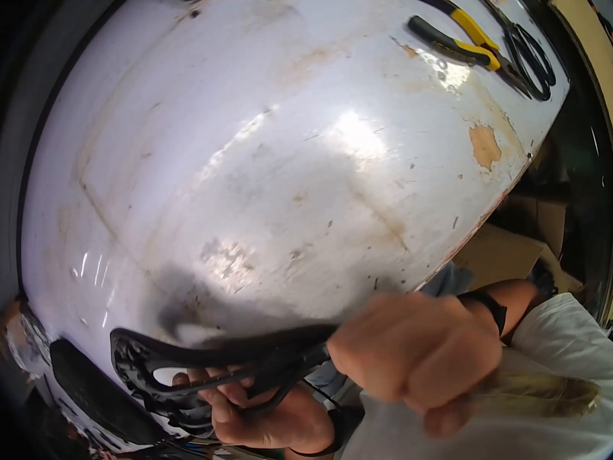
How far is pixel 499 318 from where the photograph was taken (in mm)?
177

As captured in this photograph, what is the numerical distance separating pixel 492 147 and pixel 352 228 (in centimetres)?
15.3

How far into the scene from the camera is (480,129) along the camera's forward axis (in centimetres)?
15.2

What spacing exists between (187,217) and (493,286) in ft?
1.082

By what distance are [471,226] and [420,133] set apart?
9.6cm

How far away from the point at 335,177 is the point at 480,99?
0.516 ft

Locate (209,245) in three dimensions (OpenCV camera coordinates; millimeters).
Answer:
(-77, 12, 175)

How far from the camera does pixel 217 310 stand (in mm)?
190

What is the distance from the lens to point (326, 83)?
0.482ft

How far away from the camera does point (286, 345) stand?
175mm

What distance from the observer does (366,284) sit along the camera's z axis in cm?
18.5

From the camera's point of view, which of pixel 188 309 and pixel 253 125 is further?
pixel 188 309

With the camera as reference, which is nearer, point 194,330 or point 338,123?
point 338,123

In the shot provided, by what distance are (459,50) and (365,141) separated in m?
0.126

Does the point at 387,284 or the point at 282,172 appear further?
the point at 387,284

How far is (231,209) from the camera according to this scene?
0.168 meters

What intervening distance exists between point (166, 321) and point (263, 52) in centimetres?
25.1

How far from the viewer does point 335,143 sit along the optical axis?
0.518 feet

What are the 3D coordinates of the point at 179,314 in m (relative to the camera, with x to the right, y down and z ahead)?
(-0.121, 0.079, 0.190)

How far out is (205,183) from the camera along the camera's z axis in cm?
16.3

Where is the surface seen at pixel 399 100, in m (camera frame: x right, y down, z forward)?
(0.068, -0.099, 0.149)
